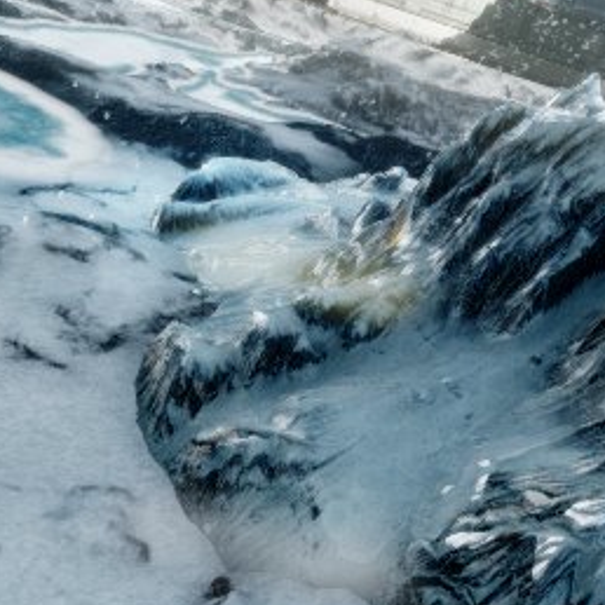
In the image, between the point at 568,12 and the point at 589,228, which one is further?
the point at 568,12

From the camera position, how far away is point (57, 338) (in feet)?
23.5

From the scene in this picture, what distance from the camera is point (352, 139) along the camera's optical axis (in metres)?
16.5

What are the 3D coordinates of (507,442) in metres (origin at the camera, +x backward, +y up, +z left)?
(-4.96, -0.95, -1.37)

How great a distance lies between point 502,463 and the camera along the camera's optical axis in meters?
4.75

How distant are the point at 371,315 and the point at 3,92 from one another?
1151cm

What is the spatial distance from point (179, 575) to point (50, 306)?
3.58 meters

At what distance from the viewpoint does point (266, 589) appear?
4.78 m

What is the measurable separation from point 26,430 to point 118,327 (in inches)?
70.8

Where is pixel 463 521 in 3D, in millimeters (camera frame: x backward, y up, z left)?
(-4267, -1291, -933)

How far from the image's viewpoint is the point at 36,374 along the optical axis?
6.68m

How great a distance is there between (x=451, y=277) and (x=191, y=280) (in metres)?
3.70

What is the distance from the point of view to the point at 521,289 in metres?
5.84

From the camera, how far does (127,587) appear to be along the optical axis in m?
4.80

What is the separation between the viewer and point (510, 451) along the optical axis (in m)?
4.86

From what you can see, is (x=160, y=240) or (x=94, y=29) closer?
(x=160, y=240)

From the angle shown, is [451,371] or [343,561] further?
[451,371]

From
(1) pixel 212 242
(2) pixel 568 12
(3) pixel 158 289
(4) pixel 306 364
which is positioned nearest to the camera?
(4) pixel 306 364

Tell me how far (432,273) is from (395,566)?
2.65 metres

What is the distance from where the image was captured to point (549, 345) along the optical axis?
5.56 meters

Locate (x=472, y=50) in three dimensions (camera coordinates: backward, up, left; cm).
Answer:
(-3629, 1129, -775)

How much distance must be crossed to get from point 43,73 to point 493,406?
1341 centimetres

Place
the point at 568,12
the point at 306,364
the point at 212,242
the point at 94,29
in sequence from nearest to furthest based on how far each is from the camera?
1. the point at 306,364
2. the point at 212,242
3. the point at 94,29
4. the point at 568,12
